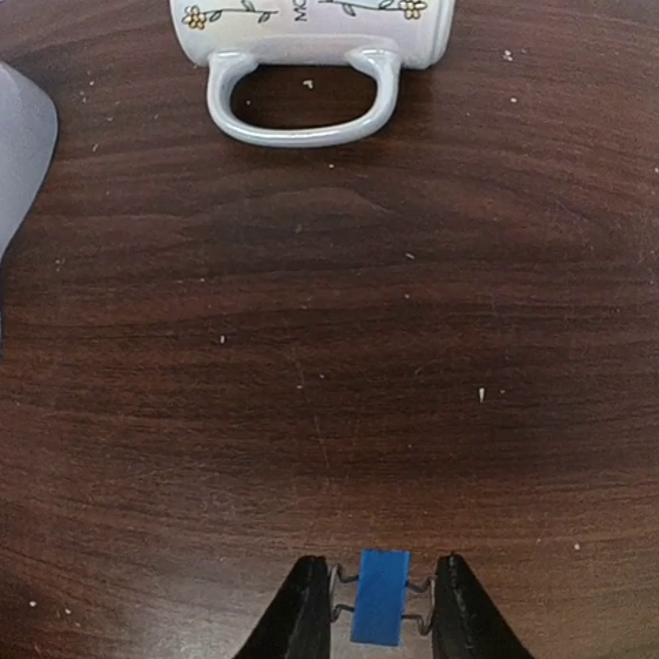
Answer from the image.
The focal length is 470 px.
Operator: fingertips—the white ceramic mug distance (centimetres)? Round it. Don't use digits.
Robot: nineteen centimetres
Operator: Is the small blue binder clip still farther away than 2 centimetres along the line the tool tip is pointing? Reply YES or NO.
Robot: NO
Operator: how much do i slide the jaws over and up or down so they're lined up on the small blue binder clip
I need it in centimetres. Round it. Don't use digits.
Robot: right: zero centimetres, then down: two centimetres
